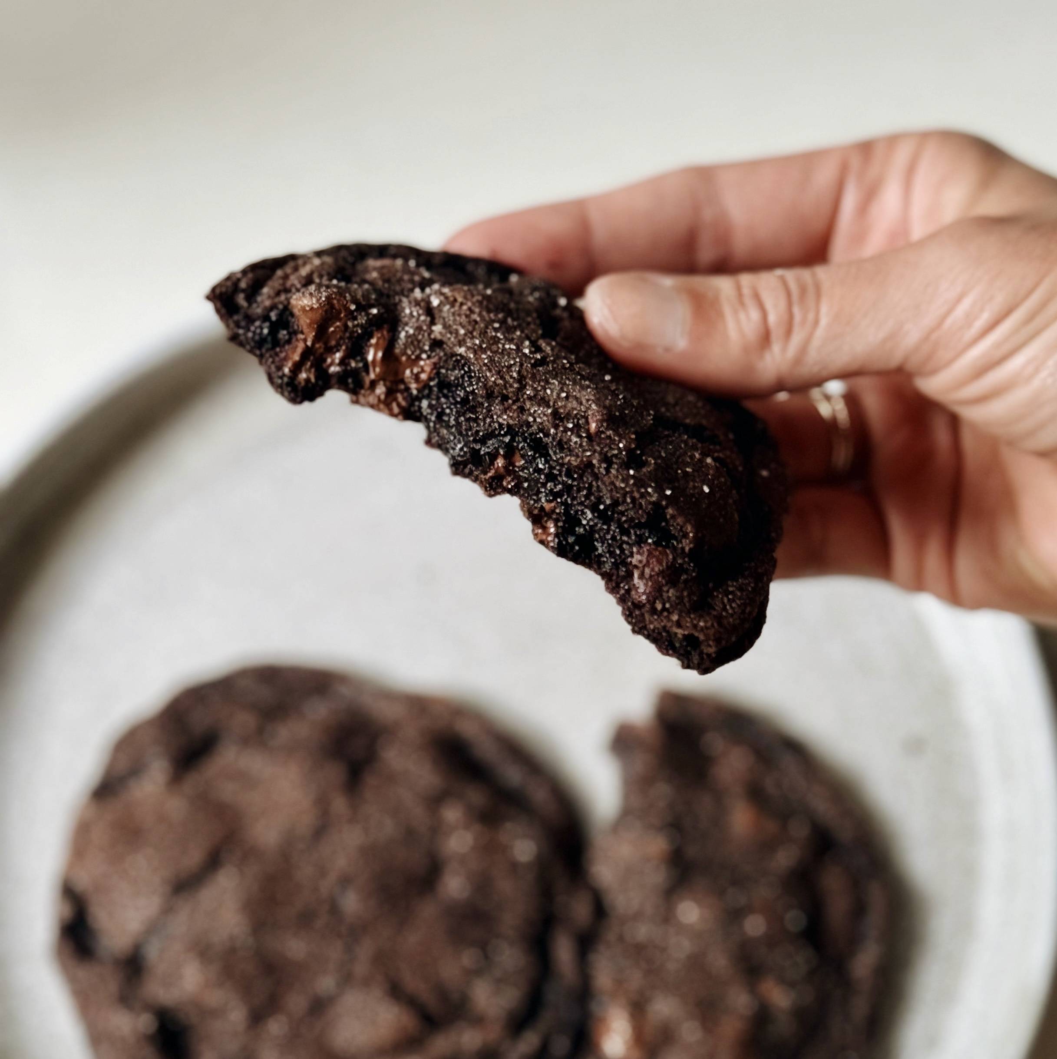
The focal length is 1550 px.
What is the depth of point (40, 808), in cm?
32.3
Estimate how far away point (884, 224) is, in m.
0.283
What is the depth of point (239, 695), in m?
0.313
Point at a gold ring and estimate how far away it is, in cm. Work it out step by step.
Pixel: (837, 425)
Edges: (827, 382), (846, 477)
Span in pixels = sqrt((846 - 827)^2 + (477 - 382)^2) = 97 px
Actual span ≈ 1.8 cm
Distance from the camera = focal length * actual span / span in pixels = 1550 * 1.8 / 97 = 28.8 cm
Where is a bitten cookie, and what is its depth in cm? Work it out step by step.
Pixel: (539, 426)
Edges: (264, 260), (768, 574)
Span in pixels = sqrt((768 - 264)^2 + (574 - 260)^2) = 594 px
Actual span ≈ 7.7 cm
Distance from the camera = focal length * actual span / span in pixels = 1550 * 7.7 / 594 = 20.1 cm
